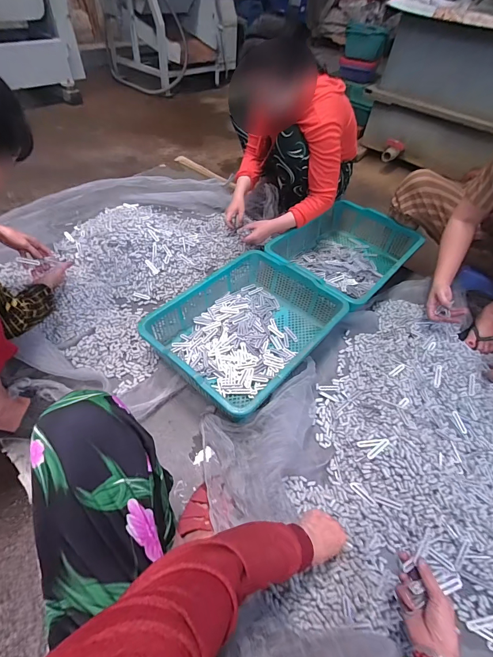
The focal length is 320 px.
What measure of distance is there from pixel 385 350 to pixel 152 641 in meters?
0.921

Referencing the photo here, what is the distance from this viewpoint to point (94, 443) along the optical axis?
0.371 meters

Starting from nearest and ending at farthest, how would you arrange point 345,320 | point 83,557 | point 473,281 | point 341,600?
point 83,557, point 341,600, point 345,320, point 473,281

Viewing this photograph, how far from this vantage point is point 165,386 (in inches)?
33.52

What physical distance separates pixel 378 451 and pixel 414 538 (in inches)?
6.90

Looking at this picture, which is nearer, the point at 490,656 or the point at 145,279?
the point at 490,656

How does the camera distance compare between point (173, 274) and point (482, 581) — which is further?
point (173, 274)

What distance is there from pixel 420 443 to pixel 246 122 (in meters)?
1.238

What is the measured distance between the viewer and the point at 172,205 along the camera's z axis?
145.0cm

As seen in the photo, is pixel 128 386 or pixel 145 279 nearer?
pixel 128 386

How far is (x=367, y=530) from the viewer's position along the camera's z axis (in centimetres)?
66.4

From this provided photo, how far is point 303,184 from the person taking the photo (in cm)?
111.1

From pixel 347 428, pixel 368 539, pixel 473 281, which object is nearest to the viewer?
pixel 368 539

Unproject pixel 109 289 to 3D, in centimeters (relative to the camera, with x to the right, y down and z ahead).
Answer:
(-45.2, -13.0, 107.0)

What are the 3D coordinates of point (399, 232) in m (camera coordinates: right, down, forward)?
(0.576, -0.362, 1.216)

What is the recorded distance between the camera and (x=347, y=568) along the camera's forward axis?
0.609 m

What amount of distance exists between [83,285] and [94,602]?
3.031 feet

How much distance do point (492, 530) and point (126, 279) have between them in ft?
3.845

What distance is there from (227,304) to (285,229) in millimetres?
357

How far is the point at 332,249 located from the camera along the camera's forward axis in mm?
1236

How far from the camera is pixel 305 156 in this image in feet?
3.399

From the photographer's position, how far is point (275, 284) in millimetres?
1092

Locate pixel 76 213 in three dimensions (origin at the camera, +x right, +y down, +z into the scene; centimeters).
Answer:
(-73.2, -49.6, 139.2)
